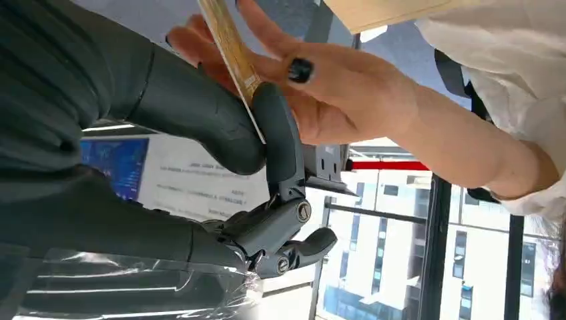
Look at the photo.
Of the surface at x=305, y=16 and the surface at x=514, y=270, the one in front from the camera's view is the surface at x=305, y=16.
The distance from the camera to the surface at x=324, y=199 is 3.93 m.
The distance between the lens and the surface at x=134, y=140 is 5.37 m.
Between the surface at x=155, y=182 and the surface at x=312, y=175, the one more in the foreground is the surface at x=312, y=175.
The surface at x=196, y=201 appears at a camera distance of 3.97 m.
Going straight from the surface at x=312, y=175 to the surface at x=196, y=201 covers 3.14 m.
